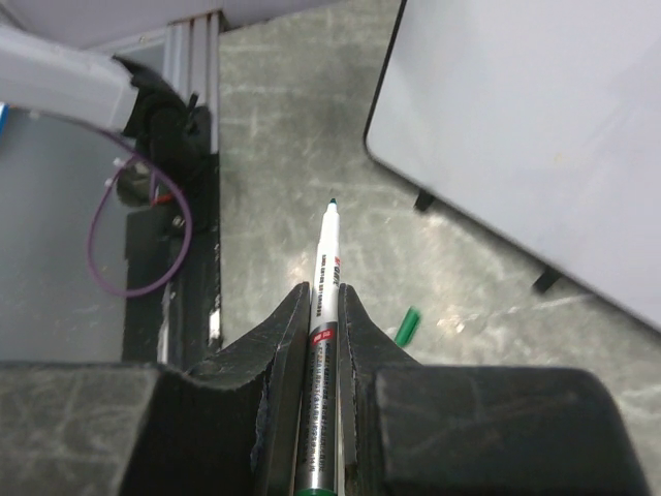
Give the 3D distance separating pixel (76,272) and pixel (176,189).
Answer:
As the crow flies, pixel (76,272) to pixel (176,189) is 6.8 inches.
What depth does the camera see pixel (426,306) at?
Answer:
The z-distance from the camera to pixel (426,306) is 16.8 inches.
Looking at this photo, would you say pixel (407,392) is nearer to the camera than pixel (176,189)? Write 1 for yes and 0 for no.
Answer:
1
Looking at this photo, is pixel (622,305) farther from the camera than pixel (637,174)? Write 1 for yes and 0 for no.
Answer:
1
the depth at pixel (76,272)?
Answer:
The distance between the lens and pixel (76,272) is 20.3 inches.
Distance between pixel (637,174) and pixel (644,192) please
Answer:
The 3D distance between pixel (637,174) and pixel (644,192) comes to 0.6 inches.
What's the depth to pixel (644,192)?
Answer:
In camera coordinates, pixel (644,192) has a depth of 12.4 inches.
